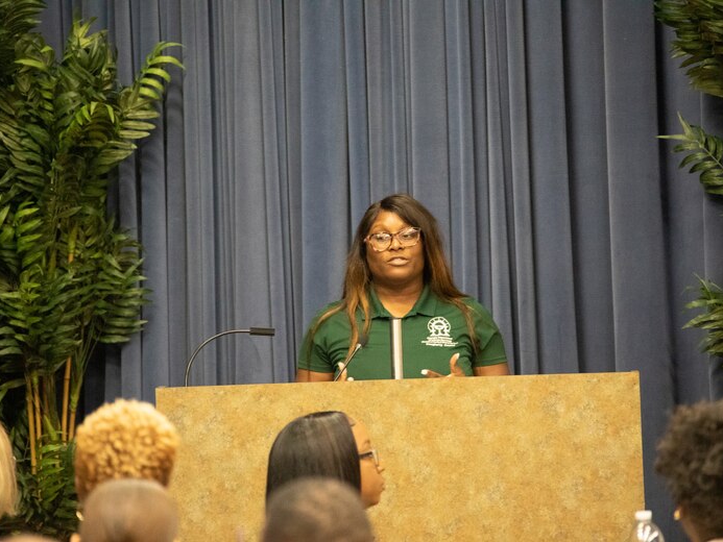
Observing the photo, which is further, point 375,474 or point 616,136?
point 616,136

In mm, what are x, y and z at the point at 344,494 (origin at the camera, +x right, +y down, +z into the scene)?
(-24, 327, 3186)

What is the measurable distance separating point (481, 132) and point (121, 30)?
81.9 inches

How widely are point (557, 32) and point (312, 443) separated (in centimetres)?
668

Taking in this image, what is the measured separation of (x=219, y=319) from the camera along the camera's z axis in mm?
11847

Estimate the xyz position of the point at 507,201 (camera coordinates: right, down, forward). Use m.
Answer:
(0.77, -0.36, 11.44)

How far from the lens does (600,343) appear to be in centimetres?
1119

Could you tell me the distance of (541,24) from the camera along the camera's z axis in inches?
446

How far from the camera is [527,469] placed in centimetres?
665

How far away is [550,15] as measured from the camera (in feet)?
37.2

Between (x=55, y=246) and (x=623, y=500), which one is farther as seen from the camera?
(x=55, y=246)

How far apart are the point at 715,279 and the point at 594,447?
3661 mm

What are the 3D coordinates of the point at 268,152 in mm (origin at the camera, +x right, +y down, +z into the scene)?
(-503, -642, 11807)

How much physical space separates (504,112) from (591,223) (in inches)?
29.9

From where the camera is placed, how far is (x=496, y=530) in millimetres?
6572

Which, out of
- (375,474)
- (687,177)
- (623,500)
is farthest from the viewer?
(687,177)

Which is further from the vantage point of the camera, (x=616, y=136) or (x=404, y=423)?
(x=616, y=136)

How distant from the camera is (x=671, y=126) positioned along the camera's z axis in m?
11.0

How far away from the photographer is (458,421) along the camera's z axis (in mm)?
6706

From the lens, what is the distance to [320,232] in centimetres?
1163

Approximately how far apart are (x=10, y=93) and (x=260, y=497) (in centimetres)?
463

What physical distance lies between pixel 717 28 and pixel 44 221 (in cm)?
358

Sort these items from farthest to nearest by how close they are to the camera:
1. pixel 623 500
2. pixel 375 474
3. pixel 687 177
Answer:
pixel 687 177 > pixel 623 500 > pixel 375 474
